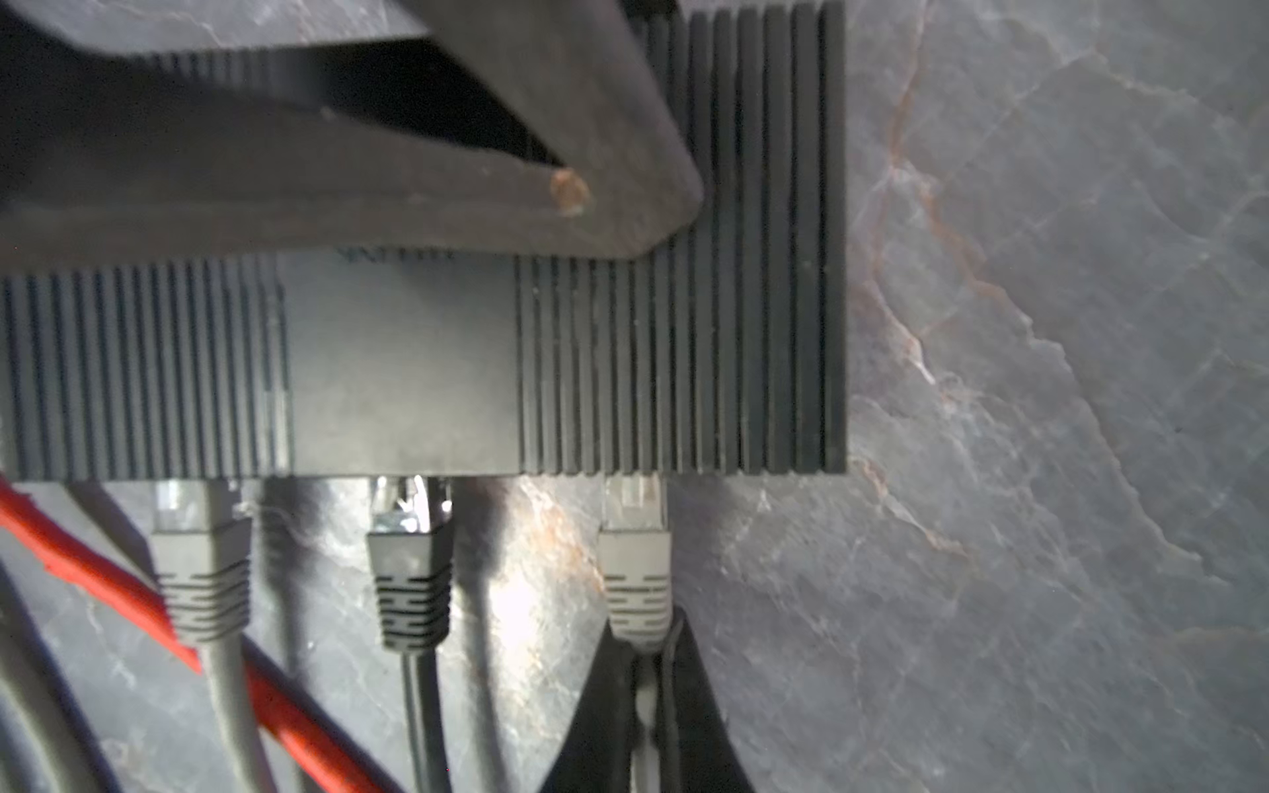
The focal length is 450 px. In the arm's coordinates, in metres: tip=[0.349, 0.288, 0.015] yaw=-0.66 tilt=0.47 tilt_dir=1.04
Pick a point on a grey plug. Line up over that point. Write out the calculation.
Grey plug: at (635, 549)
Going straight down, the gripper lands at: (637, 626)
Gap right in the picture ≈ 0.001 m
Gap up in the picture ≈ 0.022 m
Picture right, in the arm's axes = (cos(yaw), sin(yaw)) = (cos(-0.66), sin(-0.66)) = (0.790, -0.613)
Picture up, in the arm's axes = (-sin(yaw), cos(yaw)) = (0.613, 0.790)
Move = gap right × picture right + gap up × picture up = 0.001 × (0.790, -0.613) + 0.022 × (0.613, 0.790) = (0.014, 0.017) m
Target = tip + move = (0.349, 0.288) + (0.014, 0.017) = (0.363, 0.305) m
Length of the move = √(0.014² + 0.017²) = 0.022 m
Lined up before moving (within 0.02 m)? 0.022 ≥ 0.02, so no
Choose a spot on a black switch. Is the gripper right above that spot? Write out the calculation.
Black switch: at (405, 371)
Going straight down, the gripper lands at: (637, 626)
Gap right in the picture ≈ -0.036 m
Gap up in the picture ≈ 0.052 m
Picture right, in the arm's axes = (cos(yaw), sin(yaw)) = (cos(-0.66), sin(-0.66)) = (0.790, -0.613)
Picture up, in the arm's axes = (-sin(yaw), cos(yaw)) = (0.613, 0.790)
Move = gap right × picture right + gap up × picture up = -0.036 × (0.790, -0.613) + 0.052 × (0.613, 0.790) = (0.003, 0.063) m
Target = tip + move = (0.349, 0.288) + (0.003, 0.063) = (0.352, 0.351) m
Length of the move = √(0.003² + 0.063²) = 0.063 m
Lined up (within 0.02 m)? 0.063 ≥ 0.02, so no
